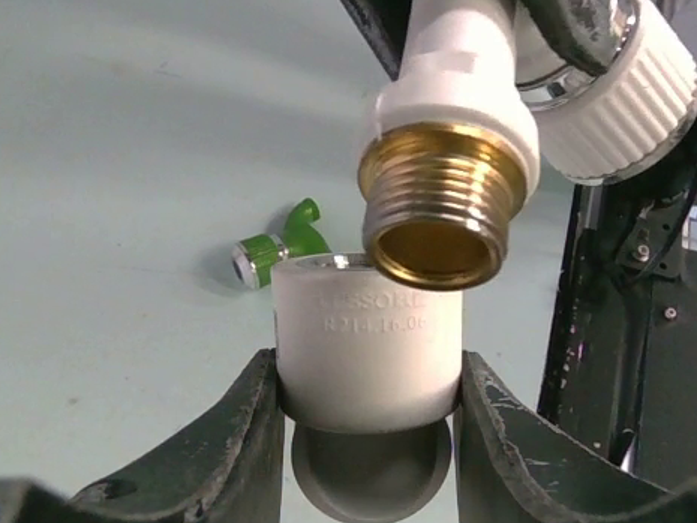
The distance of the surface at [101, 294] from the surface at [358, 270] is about 43.8 cm.
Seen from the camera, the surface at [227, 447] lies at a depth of 9.0 cm.
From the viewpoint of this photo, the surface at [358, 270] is 11.2 cm away.
